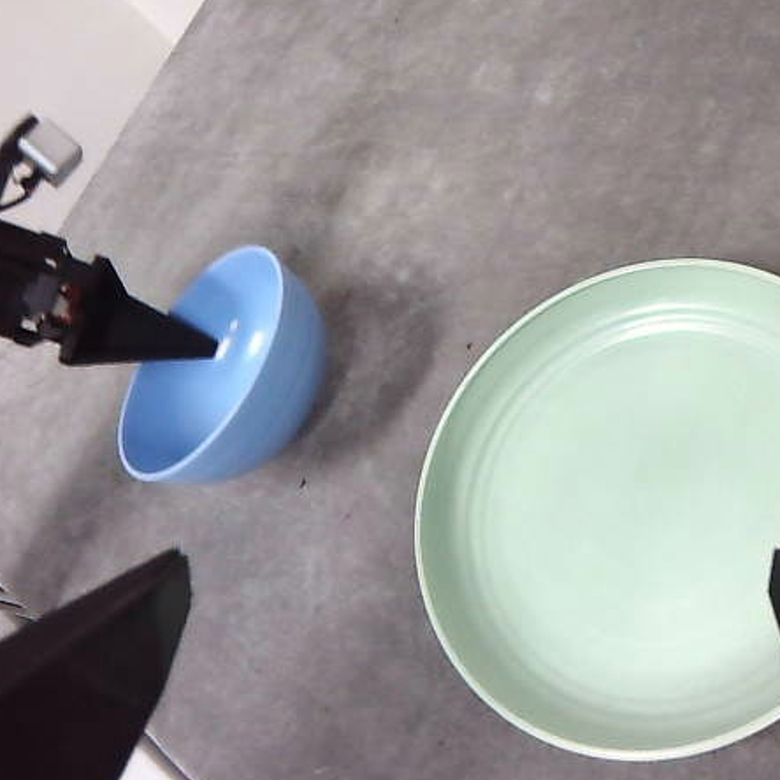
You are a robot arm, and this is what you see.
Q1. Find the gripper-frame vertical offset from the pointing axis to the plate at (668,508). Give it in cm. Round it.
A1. 9cm down

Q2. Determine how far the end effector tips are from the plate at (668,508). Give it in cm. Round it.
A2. 21cm

